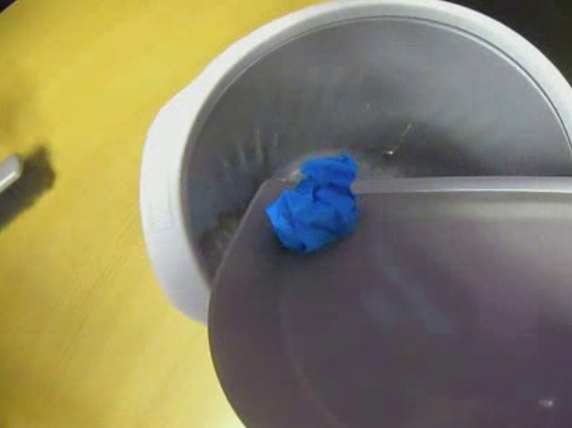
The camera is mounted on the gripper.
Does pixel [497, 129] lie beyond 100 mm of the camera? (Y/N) Y
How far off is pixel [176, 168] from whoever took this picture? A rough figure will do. 201 mm
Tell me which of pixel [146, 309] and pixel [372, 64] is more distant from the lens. pixel [146, 309]
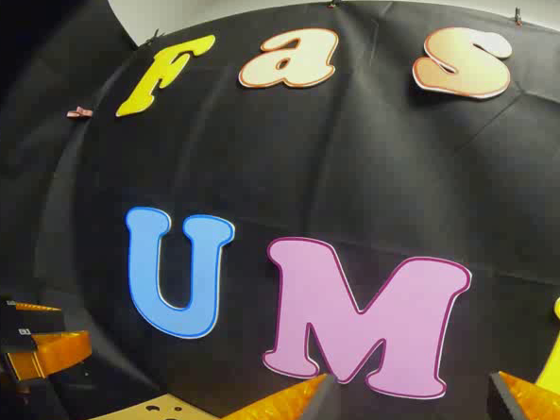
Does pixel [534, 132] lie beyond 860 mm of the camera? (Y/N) N
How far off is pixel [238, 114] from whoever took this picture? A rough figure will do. 654 mm
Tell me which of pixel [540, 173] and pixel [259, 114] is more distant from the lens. pixel [259, 114]
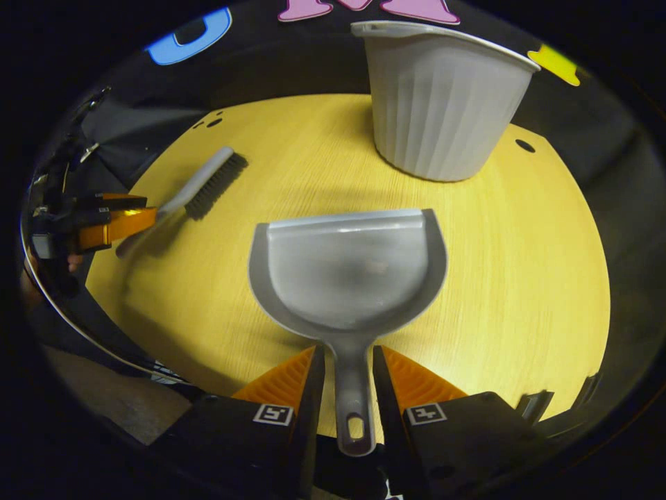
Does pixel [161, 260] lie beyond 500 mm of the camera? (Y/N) N
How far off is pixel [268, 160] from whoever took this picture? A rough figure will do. 349 mm
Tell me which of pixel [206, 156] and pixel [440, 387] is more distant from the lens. pixel [206, 156]
